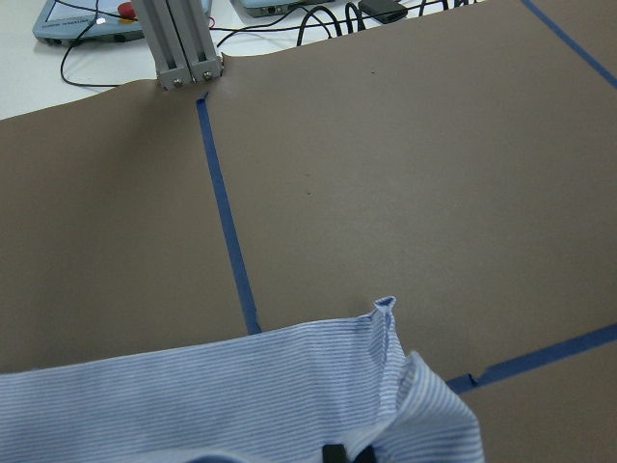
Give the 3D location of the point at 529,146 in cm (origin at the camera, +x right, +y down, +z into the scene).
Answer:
(19.6, -7.5, 39.8)

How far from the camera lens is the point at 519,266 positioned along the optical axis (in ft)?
1.08

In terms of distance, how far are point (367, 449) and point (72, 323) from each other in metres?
0.25

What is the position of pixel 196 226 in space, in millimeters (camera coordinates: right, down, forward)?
(-96, -3, 377)

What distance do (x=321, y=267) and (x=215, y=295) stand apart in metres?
0.08

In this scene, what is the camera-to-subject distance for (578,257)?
0.33m

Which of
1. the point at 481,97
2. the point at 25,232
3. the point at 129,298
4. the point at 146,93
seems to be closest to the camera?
the point at 129,298

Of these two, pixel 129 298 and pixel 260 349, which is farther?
pixel 129 298

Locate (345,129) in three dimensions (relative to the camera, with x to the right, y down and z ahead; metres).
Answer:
(0.035, -0.097, 0.430)

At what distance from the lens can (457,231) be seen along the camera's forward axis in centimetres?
35.3

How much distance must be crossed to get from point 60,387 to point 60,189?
19.3 cm

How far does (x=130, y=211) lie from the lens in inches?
15.43

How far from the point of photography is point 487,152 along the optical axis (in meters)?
0.40

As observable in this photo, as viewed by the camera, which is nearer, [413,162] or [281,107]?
[413,162]

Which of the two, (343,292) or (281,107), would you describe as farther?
(281,107)

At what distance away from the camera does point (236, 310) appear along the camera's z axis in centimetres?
32.8

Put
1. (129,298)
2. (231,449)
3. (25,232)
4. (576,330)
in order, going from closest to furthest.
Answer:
(231,449) < (576,330) < (129,298) < (25,232)

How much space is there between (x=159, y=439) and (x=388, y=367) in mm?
148

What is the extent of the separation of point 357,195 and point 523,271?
0.467 feet

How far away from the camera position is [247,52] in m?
0.70

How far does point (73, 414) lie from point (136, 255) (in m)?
0.12

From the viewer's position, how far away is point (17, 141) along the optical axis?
459 mm

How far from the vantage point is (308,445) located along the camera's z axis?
0.867 feet
